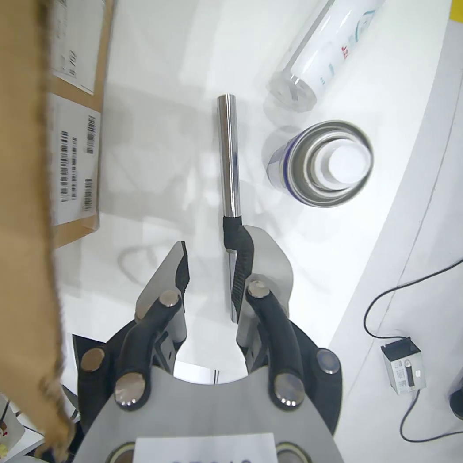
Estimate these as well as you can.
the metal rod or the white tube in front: white tube
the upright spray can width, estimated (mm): 45
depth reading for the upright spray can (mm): 98
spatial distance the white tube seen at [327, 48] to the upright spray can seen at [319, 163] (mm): 103
